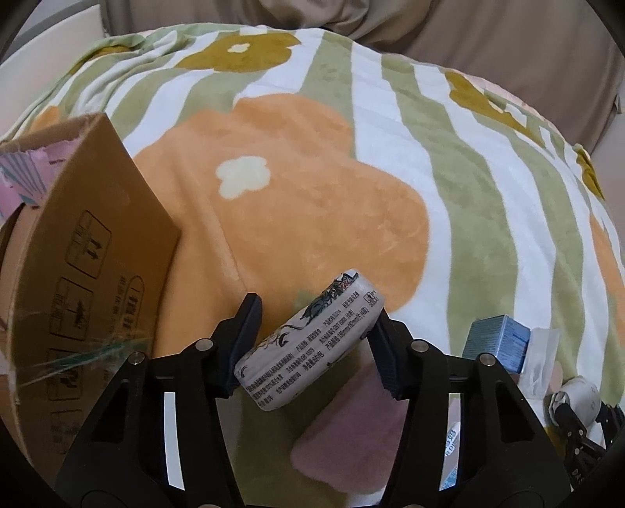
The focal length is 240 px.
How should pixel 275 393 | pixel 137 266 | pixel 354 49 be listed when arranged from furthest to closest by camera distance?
pixel 354 49
pixel 137 266
pixel 275 393

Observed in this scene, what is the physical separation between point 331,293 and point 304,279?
5.7cm

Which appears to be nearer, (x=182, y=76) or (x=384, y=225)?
(x=384, y=225)

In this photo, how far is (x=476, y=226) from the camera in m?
0.157

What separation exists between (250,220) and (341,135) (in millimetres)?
124

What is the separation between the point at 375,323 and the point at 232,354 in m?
0.053

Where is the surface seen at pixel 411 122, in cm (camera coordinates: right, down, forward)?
(12.4, -14.7, 25.9)

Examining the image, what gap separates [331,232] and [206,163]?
115 mm

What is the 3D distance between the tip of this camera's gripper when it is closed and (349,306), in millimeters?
52

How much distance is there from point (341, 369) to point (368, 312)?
2.46 inches

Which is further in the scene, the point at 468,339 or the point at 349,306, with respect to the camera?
the point at 468,339

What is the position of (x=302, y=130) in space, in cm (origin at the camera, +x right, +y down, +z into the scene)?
(-1.0, -10.2, 21.2)

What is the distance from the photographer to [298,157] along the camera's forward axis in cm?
18.5

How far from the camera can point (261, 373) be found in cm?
6.9

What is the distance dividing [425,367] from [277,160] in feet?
0.557

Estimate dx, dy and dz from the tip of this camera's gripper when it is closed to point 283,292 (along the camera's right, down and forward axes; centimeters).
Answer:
(-1.7, -0.3, 0.7)

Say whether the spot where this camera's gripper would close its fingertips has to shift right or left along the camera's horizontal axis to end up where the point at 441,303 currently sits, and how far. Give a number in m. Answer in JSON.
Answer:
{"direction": "right", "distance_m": 0.089}

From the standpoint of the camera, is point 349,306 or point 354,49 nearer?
point 349,306

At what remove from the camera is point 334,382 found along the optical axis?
11.7 centimetres

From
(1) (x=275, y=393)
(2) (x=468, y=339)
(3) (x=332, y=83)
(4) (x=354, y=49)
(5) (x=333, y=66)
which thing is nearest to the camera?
(1) (x=275, y=393)

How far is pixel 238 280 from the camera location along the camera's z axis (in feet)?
0.438

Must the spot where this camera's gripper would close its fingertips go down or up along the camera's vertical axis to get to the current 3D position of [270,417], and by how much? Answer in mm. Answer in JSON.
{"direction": "down", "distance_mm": 61}

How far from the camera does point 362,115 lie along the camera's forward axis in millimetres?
245

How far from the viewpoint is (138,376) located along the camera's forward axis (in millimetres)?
51

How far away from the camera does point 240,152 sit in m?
0.186

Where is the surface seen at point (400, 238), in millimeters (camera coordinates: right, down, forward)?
(59, 0, 155)

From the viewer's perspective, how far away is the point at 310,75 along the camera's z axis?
0.309 meters
